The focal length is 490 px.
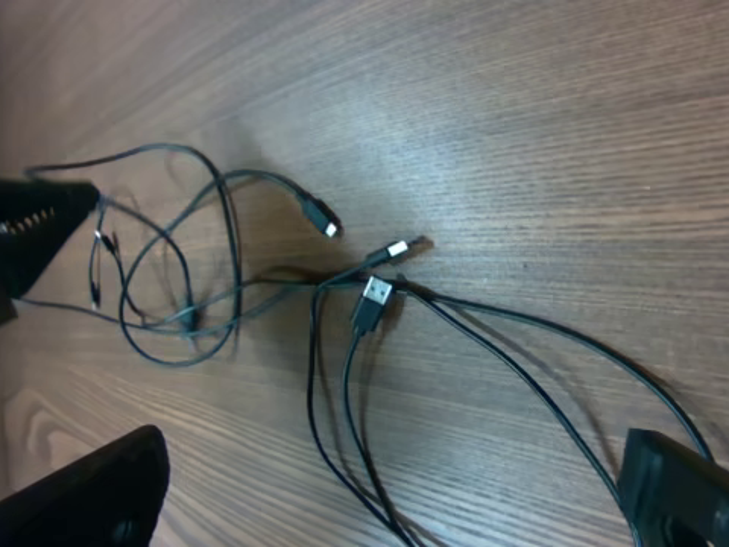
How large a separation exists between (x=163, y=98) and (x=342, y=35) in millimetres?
212

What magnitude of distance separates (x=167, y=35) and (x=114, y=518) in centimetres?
43.5

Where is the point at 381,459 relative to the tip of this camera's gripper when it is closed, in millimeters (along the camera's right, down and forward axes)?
(4, 74, 193)

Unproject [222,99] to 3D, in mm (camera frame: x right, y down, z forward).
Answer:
(-105, -130, 374)

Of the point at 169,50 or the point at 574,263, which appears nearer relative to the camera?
the point at 574,263

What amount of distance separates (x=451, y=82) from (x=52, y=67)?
558 mm

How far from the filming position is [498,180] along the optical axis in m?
0.229

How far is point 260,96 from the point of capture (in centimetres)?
34.4

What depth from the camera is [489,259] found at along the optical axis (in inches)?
9.21

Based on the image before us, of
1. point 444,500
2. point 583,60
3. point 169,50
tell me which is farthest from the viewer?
point 169,50

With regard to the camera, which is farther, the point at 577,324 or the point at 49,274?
the point at 49,274

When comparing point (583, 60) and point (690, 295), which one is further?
point (583, 60)

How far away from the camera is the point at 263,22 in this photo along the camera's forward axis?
0.339 meters

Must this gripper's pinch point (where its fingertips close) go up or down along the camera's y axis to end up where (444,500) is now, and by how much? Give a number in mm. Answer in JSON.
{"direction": "down", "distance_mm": 87}

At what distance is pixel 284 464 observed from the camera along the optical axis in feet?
1.142

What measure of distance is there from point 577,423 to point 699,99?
0.139m

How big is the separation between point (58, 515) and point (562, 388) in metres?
0.195

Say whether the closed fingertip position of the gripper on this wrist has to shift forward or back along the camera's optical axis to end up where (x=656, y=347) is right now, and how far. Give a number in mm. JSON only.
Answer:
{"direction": "forward", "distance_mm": 92}

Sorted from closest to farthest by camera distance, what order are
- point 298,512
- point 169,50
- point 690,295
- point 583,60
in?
point 690,295
point 583,60
point 298,512
point 169,50

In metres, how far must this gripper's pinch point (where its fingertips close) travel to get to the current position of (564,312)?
0.143

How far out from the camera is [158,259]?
0.450m

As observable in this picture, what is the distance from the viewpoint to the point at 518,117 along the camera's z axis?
0.220 metres

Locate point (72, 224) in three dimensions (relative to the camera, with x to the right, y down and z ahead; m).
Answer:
(-0.180, -0.031, 0.318)

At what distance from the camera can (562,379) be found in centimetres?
21.3

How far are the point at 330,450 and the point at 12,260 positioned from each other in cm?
21.2

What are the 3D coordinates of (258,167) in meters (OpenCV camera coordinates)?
(-0.072, -0.074, 0.349)

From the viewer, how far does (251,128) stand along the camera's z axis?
0.352 metres
